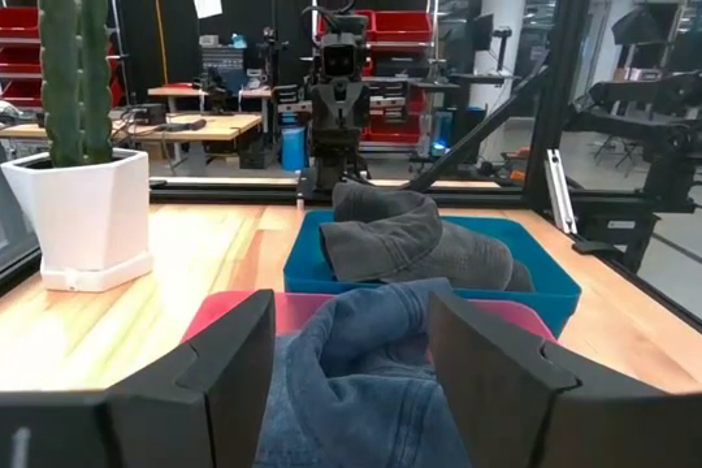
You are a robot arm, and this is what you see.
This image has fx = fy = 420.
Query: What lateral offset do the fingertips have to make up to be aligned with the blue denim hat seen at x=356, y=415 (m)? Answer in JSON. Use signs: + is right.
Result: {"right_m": 0.009}
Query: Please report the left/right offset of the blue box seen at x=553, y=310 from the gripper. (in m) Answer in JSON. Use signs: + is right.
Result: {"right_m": 0.181}
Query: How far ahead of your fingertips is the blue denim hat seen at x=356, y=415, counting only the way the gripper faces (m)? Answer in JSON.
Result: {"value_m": 0.064}
